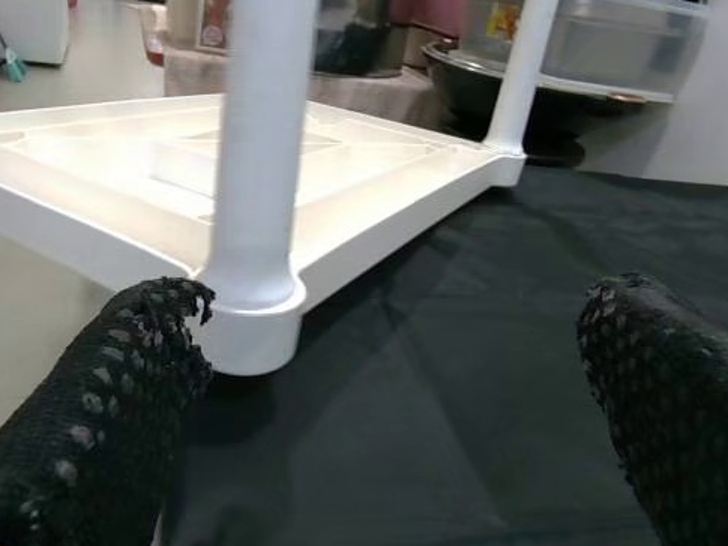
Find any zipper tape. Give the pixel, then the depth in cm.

Zipper tape not found

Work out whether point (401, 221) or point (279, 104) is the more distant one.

Point (401, 221)

